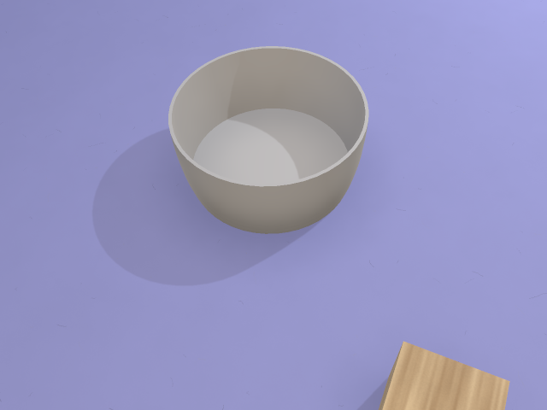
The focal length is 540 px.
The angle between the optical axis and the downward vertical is 37°.
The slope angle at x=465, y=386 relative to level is 0°.
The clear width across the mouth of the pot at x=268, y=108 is 126 millimetres.
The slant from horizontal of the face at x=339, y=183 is 86°.
